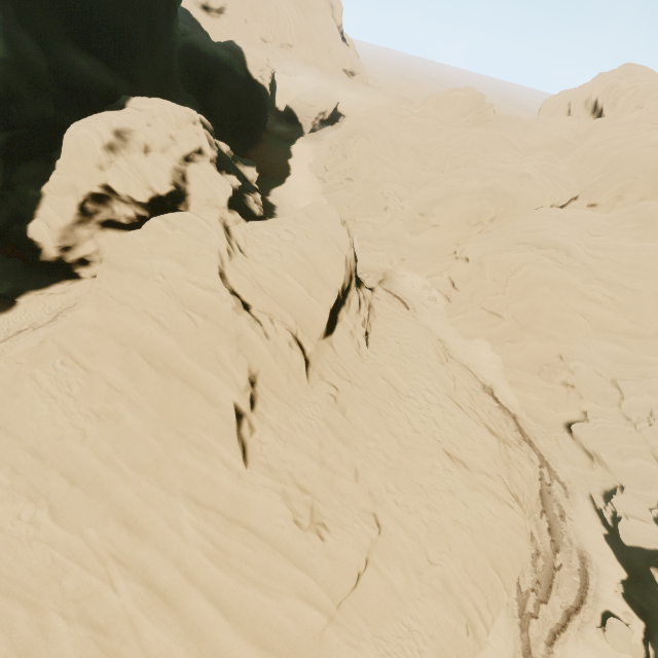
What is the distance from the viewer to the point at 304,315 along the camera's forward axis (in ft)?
50.4

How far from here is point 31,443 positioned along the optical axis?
11.0 meters

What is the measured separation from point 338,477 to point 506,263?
2435 cm

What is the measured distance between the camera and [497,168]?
33.1m

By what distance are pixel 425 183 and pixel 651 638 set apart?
4007cm

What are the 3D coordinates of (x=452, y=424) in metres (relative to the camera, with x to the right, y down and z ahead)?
(6.14, 4.72, 16.31)

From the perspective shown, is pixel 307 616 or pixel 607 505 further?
pixel 607 505

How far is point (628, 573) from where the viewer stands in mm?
18781

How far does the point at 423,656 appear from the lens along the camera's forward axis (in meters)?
9.78

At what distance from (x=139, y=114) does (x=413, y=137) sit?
29746 millimetres

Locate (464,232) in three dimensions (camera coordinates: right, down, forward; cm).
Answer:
(1392, -990, 3388)

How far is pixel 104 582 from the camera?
9.73 m

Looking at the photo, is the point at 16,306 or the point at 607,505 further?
the point at 16,306

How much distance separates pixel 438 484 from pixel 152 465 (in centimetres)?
1080

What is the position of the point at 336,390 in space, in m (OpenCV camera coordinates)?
(0.36, 2.85, 15.32)

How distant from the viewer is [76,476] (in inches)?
424

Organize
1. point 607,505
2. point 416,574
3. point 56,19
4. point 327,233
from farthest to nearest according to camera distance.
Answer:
point 56,19
point 607,505
point 327,233
point 416,574

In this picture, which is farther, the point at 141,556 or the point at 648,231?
the point at 648,231

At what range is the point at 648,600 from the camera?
17391 millimetres

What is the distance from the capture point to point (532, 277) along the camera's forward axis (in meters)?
26.5

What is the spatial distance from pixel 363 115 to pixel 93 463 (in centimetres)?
4654

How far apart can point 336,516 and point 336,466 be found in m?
1.91

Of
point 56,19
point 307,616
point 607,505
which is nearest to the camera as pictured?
point 307,616
